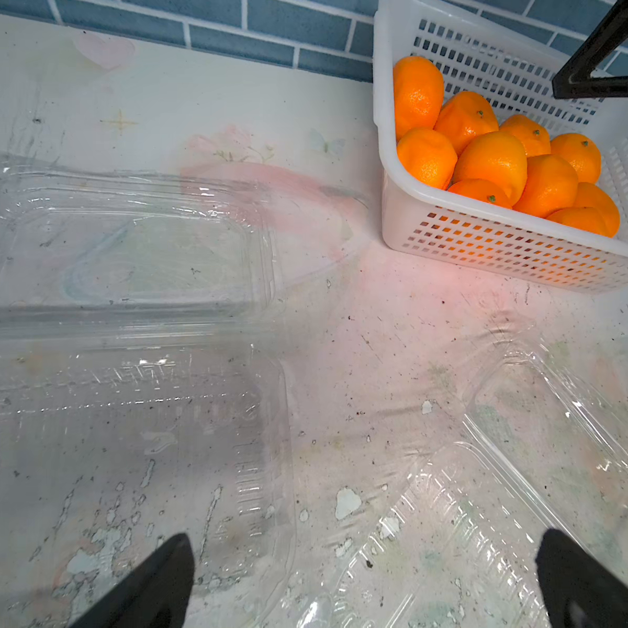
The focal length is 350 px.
Before approaching the white basket near (441, 225), the arm must first move 64 millimetres to the right and 30 millimetres up.
In the photo, the container near (82, 393) is found to the left of the gripper.
Along where the gripper points, the separation between its tips and the container near (82, 393) is 131 millimetres.
The photo places the white basket near (441, 225) at a depth of 298 millimetres.
